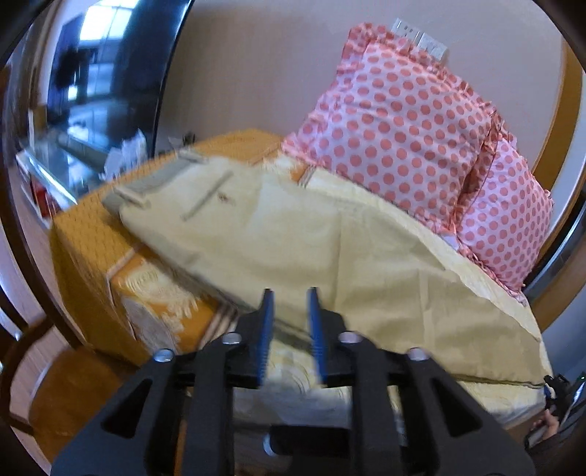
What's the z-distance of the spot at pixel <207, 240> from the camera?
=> Somewhere near 18.5 cm.
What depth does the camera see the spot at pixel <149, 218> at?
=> Roughly 17.4 cm.
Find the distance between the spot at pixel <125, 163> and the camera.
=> Around 51.1 cm.
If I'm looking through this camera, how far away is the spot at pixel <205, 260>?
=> Close to 16.3 cm.
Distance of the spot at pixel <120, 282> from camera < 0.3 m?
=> Yes
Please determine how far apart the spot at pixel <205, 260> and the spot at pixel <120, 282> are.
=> My estimate is 7.6 cm.
